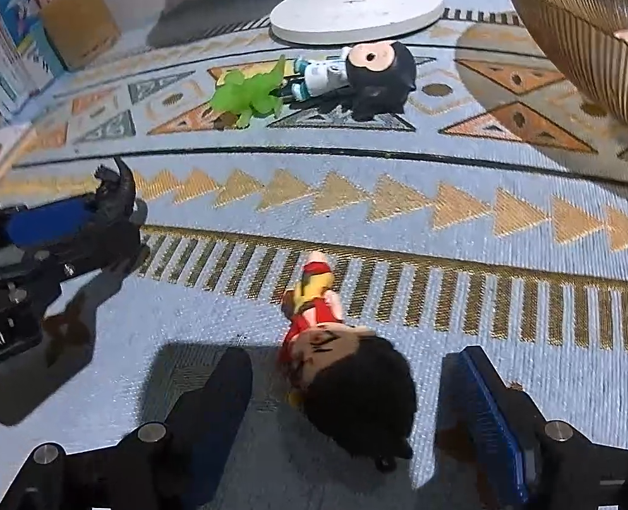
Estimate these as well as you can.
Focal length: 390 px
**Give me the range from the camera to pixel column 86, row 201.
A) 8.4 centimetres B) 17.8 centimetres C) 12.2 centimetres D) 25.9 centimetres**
B) 17.8 centimetres

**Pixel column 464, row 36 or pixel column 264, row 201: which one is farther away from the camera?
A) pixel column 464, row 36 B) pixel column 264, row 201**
A) pixel column 464, row 36

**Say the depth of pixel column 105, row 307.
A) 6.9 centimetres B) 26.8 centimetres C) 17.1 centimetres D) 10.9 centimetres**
C) 17.1 centimetres

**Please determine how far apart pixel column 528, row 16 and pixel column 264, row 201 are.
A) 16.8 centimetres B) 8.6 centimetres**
A) 16.8 centimetres

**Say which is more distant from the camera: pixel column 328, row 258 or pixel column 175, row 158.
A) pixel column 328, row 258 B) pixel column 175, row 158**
B) pixel column 175, row 158

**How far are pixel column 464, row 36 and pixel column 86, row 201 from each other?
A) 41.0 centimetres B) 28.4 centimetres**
B) 28.4 centimetres

